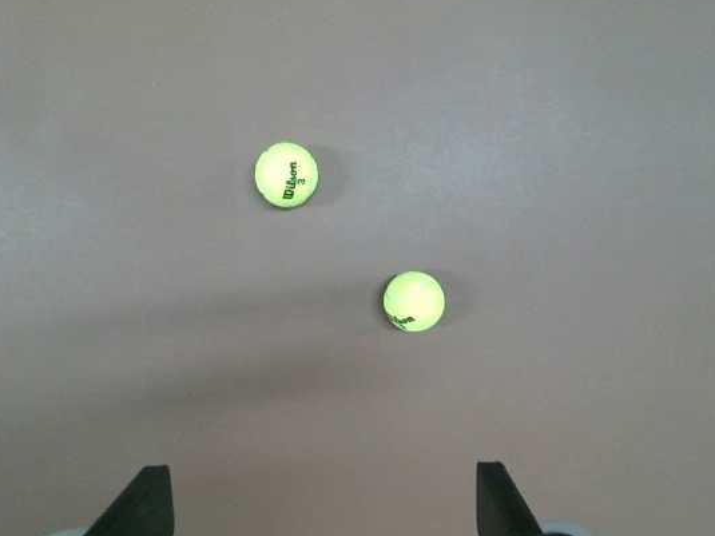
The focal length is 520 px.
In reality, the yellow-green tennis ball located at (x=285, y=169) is 0.07 metres wide.
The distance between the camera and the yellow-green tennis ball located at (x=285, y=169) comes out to 0.54 metres.
